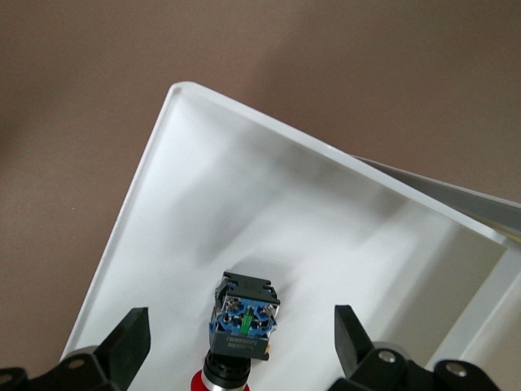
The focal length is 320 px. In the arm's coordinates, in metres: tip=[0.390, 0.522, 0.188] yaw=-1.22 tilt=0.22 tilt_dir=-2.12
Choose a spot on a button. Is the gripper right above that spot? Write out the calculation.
Button: pixel (245, 320)
Where the gripper would land: (238, 291)
Error right in the picture ≈ 0.003 m
Error up in the picture ≈ -0.016 m
Picture right, in the arm's axes = (cos(yaw), sin(yaw)) = (cos(-1.22), sin(-1.22)) = (0.344, -0.939)
Picture up, in the arm's axes = (-sin(yaw), cos(yaw)) = (0.939, 0.344)
Move = error right × picture right + error up × picture up = 0.003 × (0.344, -0.939) + (-0.016) × (0.939, 0.344) = (-0.014, -0.008) m
Goal = tip + move = (0.390, 0.522) + (-0.014, -0.008) = (0.376, 0.514) m
Distance to move = √((-0.014)² + (-0.008)²) = 0.016 m
Lined up (within 0.02 m)? 0.016 < 0.02, so yes
